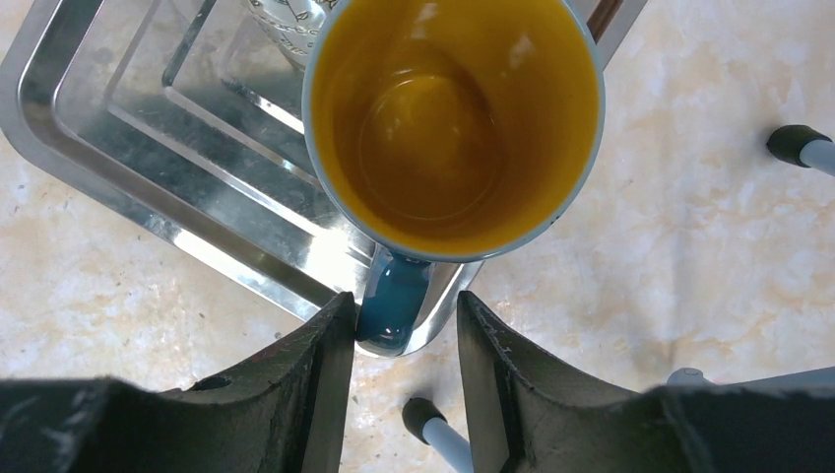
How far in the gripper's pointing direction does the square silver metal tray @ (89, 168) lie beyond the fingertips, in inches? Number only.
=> 3.5
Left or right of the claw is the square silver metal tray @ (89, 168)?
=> left
